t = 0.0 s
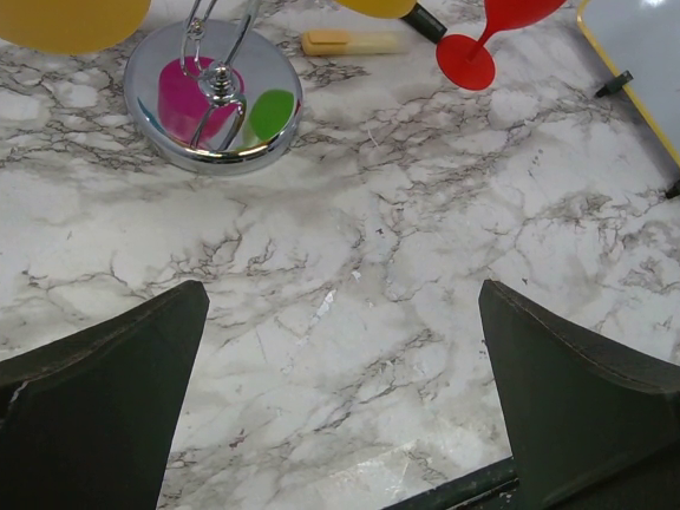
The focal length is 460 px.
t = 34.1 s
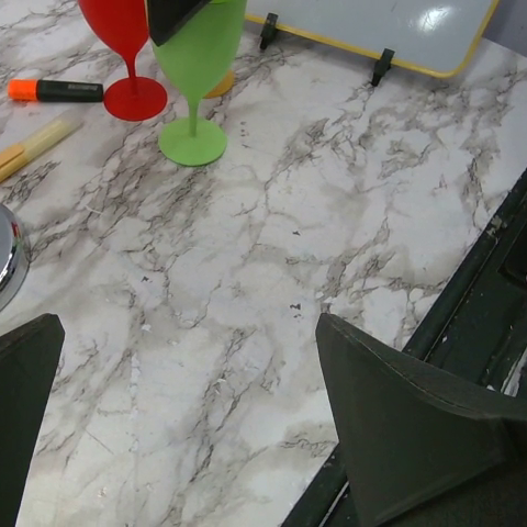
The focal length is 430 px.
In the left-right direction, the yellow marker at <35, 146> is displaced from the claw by 17.5 cm to the left.
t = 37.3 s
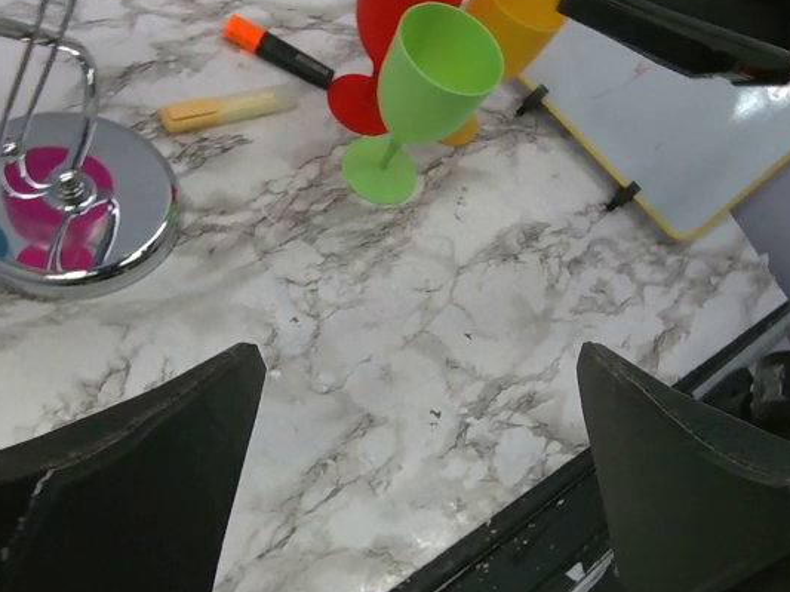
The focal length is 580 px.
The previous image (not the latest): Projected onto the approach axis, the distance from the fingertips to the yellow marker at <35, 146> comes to 30.5 cm.
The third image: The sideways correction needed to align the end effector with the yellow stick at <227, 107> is 18.2 cm to the left.
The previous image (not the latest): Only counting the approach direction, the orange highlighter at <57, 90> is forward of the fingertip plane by 38.8 cm.
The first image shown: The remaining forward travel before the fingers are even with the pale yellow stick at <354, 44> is 35.6 cm.
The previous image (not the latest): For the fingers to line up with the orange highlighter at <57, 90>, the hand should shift 16.5 cm to the left.
